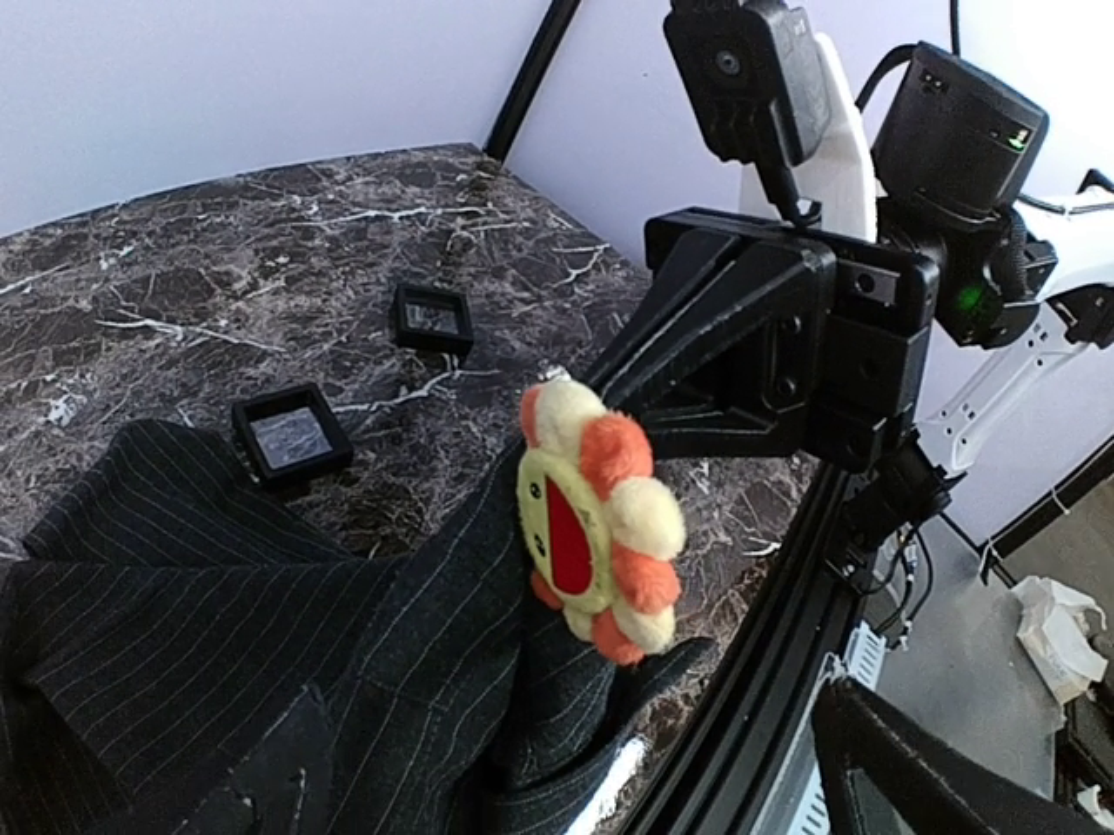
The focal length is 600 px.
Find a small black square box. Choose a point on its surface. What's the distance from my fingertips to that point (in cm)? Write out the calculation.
Where the fingertips would meet: at (565, 728), depth ≈ 9.2 cm
Small black square box: at (430, 317), depth ≈ 55.6 cm
Forward = object depth − fingertip depth = 55.6 − 9.2 = 46.4 cm
Right of the fingertips ≈ -11.6 cm
Down from the fingertips ≈ -14.4 cm
Total distance = √(forward² + right² + down²) = √(46.4² + (-11.6)² + (-14.4)²) = 49.9 cm
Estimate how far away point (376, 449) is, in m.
0.43
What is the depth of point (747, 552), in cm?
52.5
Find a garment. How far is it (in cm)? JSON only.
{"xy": [218, 674], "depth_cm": 24.3}
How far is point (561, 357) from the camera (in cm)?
60.5
